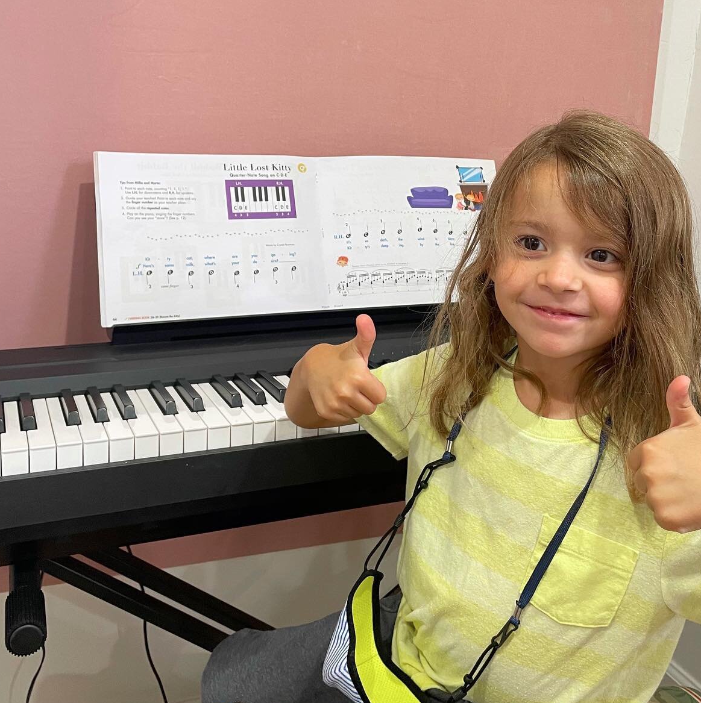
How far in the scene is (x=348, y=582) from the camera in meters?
1.95

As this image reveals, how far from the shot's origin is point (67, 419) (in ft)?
3.46

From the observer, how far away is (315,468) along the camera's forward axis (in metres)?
1.12

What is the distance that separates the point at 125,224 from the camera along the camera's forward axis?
4.40 feet

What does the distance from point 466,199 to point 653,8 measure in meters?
0.71

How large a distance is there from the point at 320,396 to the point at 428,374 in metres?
0.16

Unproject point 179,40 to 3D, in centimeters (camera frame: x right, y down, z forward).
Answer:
(-30, -54, 151)

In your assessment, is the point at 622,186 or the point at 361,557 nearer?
the point at 622,186

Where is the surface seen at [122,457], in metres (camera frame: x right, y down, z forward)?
(-0.27, 0.12, 1.01)

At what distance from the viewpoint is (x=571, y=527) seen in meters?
0.93

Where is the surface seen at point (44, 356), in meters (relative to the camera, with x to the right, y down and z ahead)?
(-0.46, 0.01, 1.29)

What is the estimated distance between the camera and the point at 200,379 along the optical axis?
48.9 inches

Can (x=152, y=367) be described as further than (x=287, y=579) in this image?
No

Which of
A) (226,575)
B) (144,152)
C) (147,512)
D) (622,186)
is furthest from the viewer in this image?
(226,575)

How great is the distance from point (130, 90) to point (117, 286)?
0.39 m

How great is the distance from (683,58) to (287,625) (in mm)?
1552

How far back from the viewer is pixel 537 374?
1.00 m

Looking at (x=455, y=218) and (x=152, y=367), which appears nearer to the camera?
(x=152, y=367)

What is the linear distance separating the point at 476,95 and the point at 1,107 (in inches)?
35.9

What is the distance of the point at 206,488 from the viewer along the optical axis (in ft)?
3.46

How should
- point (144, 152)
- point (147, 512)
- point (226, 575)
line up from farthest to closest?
point (226, 575)
point (144, 152)
point (147, 512)

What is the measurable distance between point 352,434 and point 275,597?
0.87 m

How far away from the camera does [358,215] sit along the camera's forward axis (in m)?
1.50
